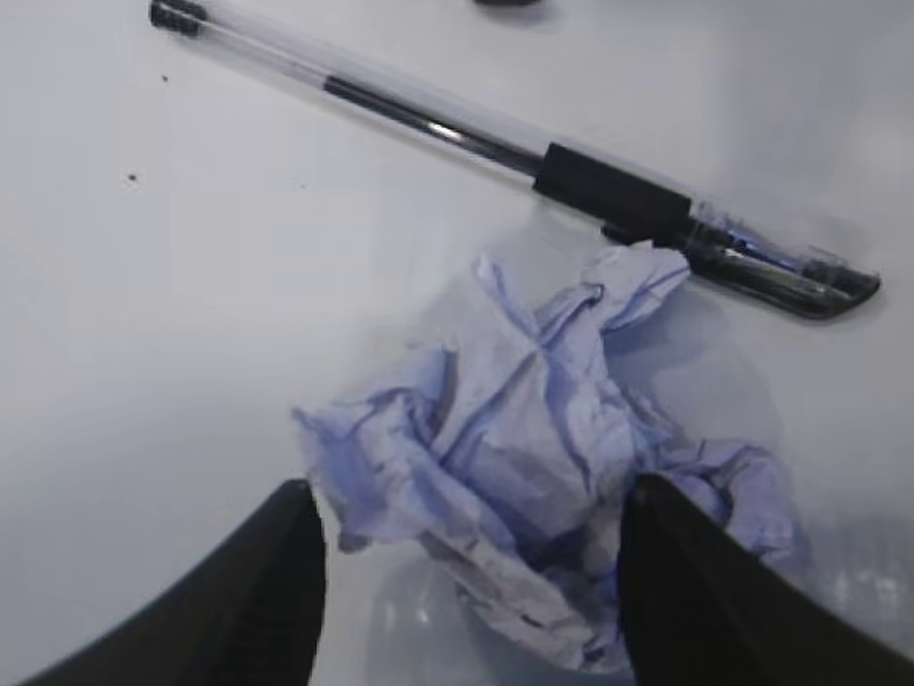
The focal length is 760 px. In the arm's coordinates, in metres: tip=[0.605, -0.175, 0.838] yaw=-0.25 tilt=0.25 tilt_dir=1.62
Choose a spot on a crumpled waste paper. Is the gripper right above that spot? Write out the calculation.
Crumpled waste paper: at (540, 463)
Where the gripper would land: (465, 499)
Error right in the picture ≈ 0.011 m
Error up in the picture ≈ 0.008 m
Picture right, in the arm's axes = (cos(yaw), sin(yaw)) = (cos(-0.25), sin(-0.25)) = (0.969, -0.247)
Picture up, in the arm's axes = (-sin(yaw), cos(yaw)) = (0.247, 0.969)
Move = error right × picture right + error up × picture up = 0.011 × (0.969, -0.247) + 0.008 × (0.247, 0.969) = (0.013, 0.005) m
Target = tip + move = (0.605, -0.175) + (0.013, 0.005) = (0.618, -0.170) m
Length of the move = √(0.013² + 0.005²) = 0.014 m
Lined up (within 0.02 m)? 0.014 < 0.02, so yes
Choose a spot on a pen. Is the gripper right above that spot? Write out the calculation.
Pen: at (501, 150)
Where the gripper would land: (465, 499)
Error right in the picture ≈ 0.004 m
Error up in the picture ≈ 0.057 m
Picture right, in the arm's axes = (cos(yaw), sin(yaw)) = (cos(-0.25), sin(-0.25)) = (0.969, -0.247)
Picture up, in the arm's axes = (-sin(yaw), cos(yaw)) = (0.247, 0.969)
Move = error right × picture right + error up × picture up = 0.004 × (0.969, -0.247) + 0.057 × (0.247, 0.969) = (0.018, 0.054) m
Target = tip + move = (0.605, -0.175) + (0.018, 0.054) = (0.623, -0.121) m
Length of the move = √(0.018² + 0.054²) = 0.057 m
Lined up (within 0.02 m)? 0.057 ≥ 0.02, so no
